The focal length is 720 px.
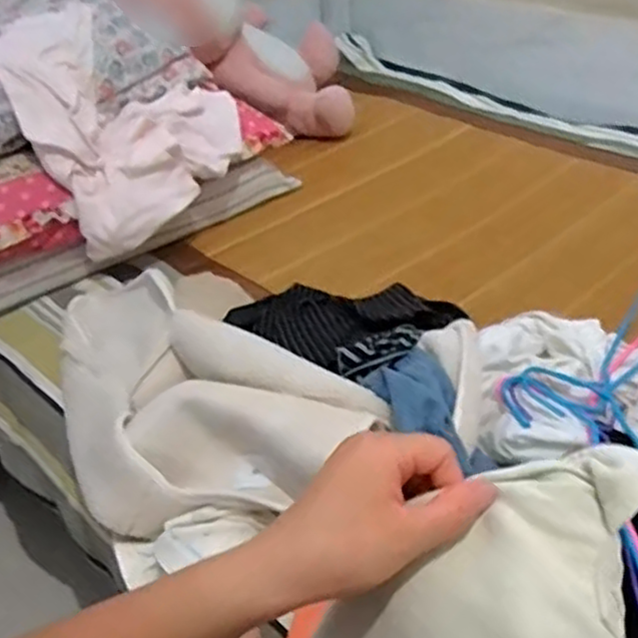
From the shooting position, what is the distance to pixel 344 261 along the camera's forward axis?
3.893 feet

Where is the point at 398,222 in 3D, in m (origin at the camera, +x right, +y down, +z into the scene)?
(0.142, -0.171, 1.293)

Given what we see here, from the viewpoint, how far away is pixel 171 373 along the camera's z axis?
34.39 inches

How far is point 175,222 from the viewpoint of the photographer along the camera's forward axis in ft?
4.10

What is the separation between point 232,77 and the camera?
1.46m

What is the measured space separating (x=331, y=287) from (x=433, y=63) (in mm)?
985

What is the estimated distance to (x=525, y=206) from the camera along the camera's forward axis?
1.30 metres

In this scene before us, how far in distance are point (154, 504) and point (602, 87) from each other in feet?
4.48

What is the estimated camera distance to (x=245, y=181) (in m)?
1.33

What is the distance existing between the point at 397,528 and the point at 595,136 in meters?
1.46

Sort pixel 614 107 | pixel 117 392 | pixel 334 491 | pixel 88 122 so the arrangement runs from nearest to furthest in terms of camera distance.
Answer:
pixel 334 491 → pixel 117 392 → pixel 88 122 → pixel 614 107

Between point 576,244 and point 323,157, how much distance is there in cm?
56.0

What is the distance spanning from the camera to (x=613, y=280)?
1.09 meters

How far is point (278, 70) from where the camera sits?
1.50 m

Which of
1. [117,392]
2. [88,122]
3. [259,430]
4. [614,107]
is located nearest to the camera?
[259,430]

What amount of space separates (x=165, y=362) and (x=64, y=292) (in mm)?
360

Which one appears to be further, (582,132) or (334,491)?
(582,132)

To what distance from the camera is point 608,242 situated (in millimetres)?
1165

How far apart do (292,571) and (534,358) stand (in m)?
0.55

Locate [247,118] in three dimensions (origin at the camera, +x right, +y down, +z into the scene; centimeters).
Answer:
(-12.4, -35.0, 127.0)

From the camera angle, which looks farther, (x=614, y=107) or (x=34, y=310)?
(x=614, y=107)

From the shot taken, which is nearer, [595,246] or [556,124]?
[595,246]

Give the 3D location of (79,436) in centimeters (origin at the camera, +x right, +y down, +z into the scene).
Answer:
(-27.5, 13.5, 82.8)
